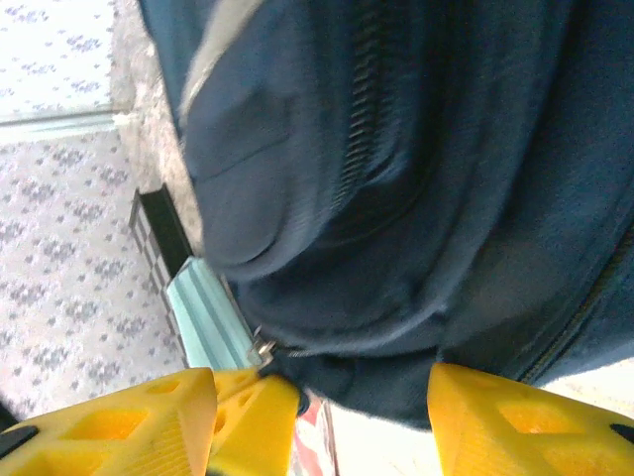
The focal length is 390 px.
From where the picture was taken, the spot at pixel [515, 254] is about 7 cm away.
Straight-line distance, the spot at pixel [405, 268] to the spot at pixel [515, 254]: 2 cm.
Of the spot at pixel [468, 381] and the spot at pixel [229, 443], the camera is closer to the spot at pixel [468, 381].
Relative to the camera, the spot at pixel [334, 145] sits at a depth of 6 cm.
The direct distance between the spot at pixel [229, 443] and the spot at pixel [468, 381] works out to 9 cm.
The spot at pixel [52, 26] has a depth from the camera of 54 cm.
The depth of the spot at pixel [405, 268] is 8 cm.
